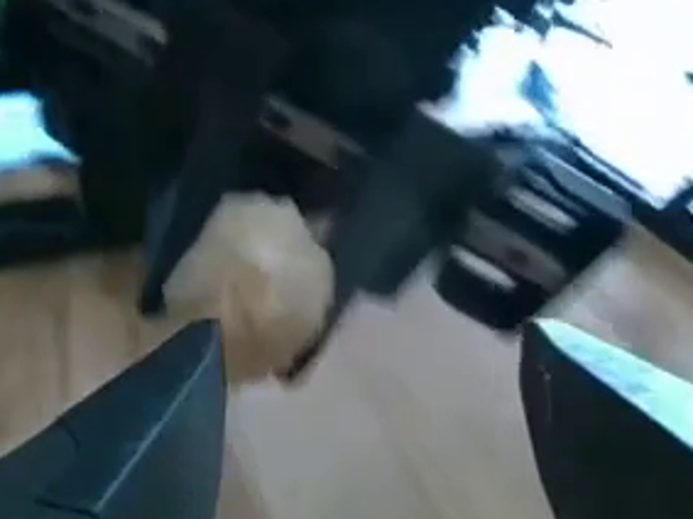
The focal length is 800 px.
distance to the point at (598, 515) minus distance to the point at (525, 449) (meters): -0.313
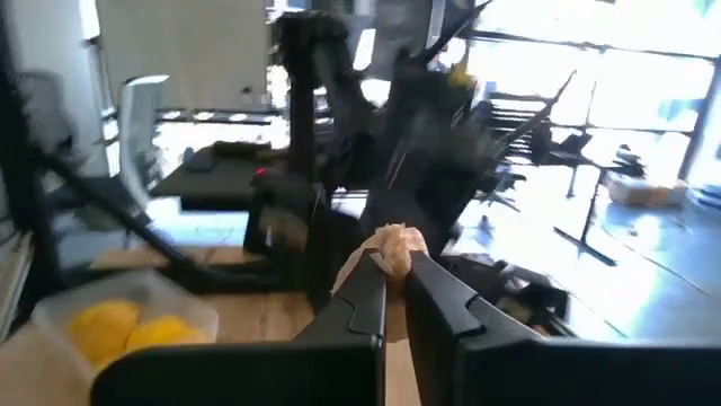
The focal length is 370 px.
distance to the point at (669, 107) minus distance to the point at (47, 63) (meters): 1.589
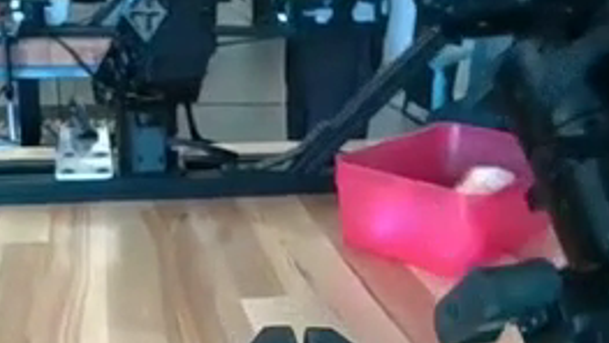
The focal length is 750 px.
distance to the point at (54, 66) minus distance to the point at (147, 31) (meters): 0.992
